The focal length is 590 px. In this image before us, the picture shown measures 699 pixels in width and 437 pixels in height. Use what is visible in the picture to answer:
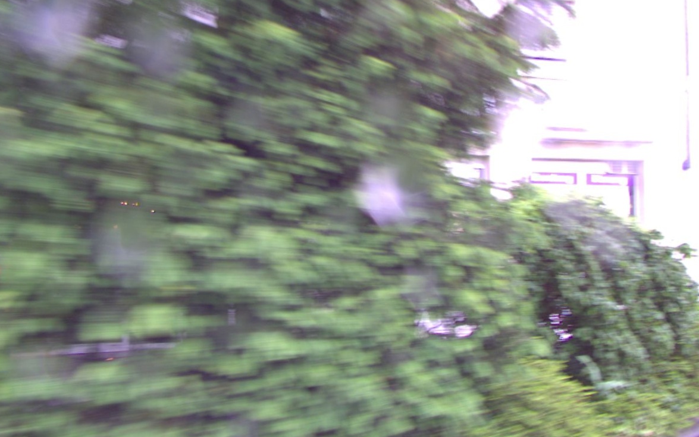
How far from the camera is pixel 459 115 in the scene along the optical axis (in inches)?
128

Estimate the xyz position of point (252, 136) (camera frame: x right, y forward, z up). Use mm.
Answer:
(-409, 2469, 329)

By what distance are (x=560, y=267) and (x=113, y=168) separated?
4027 mm

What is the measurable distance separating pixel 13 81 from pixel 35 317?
958mm

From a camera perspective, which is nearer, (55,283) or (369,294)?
(55,283)

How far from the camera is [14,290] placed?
193 centimetres

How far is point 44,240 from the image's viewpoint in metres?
1.99

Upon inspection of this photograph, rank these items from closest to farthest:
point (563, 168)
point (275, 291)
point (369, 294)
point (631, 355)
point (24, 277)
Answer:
point (24, 277) < point (275, 291) < point (369, 294) < point (631, 355) < point (563, 168)

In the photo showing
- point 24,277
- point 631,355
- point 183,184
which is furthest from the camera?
point 631,355

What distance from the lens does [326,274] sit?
262 cm

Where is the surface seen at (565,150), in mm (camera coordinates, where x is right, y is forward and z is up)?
(3679, 10813, 1107)

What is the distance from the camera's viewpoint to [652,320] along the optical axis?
6.12 meters

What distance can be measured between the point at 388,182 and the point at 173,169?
1.06 m

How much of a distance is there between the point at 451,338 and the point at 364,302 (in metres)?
7.39

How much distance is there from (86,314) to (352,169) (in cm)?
133

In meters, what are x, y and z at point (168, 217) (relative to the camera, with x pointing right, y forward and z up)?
(-0.76, 2.41, 0.01)

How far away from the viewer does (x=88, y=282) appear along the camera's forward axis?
2137 mm

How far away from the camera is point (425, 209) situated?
9.84 ft

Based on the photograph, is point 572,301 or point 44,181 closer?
point 44,181

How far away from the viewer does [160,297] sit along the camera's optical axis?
206 cm

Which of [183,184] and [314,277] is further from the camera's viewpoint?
[314,277]

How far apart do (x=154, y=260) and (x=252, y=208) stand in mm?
586

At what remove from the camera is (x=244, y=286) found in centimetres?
219
